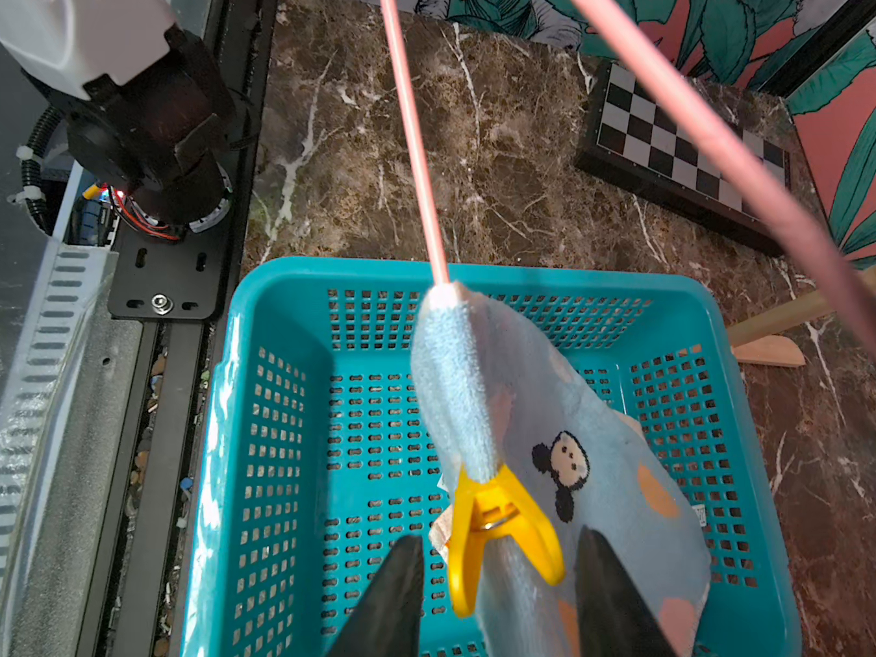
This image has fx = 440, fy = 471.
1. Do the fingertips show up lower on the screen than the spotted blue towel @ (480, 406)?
Yes.
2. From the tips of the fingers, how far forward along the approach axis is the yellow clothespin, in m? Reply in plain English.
The yellow clothespin: 0.02 m.
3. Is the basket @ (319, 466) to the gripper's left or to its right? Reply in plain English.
Left for the basket.
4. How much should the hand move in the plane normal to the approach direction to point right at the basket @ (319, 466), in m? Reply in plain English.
It's 0.13 m left and 0.15 m down in the gripper's frame.
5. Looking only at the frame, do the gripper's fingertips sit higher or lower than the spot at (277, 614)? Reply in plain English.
In the frame, the gripper's fingertips appear higher than the spot at (277, 614).
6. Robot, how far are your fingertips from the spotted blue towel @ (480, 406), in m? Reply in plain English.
About 0.04 m straight-line.
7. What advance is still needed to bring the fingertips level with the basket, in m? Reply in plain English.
Approx. 0.17 m.
